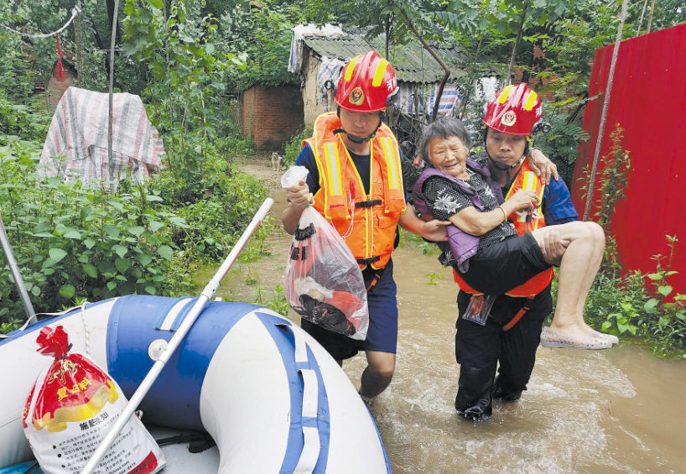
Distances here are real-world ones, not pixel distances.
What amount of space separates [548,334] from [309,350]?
3.16 feet

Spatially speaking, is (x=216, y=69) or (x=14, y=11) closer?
(x=216, y=69)

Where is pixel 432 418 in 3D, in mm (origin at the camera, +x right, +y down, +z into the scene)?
(517, 1049, 2732)

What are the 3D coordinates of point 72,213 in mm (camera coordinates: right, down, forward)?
(-1889, -164, 3295)

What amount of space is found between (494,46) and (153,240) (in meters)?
6.34

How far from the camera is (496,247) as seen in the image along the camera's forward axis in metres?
2.03

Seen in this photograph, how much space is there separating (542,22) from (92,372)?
14.6ft

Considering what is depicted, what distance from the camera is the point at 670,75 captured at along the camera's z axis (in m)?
3.54

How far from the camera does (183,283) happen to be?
13.8 ft

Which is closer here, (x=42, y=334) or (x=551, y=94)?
(x=42, y=334)

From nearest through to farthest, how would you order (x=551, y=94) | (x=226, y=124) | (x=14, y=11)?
(x=551, y=94), (x=14, y=11), (x=226, y=124)

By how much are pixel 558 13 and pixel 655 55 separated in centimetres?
83

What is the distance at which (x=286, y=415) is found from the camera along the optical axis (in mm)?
1489

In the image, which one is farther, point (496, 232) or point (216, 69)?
point (216, 69)

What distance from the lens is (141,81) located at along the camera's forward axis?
53.9ft

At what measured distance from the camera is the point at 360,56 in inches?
84.0

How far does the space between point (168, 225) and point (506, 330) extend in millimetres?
2956

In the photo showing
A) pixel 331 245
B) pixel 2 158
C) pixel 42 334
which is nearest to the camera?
pixel 42 334

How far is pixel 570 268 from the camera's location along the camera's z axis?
1.85 meters

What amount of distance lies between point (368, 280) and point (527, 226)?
0.78 m

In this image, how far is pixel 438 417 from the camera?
2.74 m

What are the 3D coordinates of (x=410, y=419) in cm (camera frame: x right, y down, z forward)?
(39, 105, 273)

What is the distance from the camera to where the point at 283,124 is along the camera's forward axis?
16.2 meters
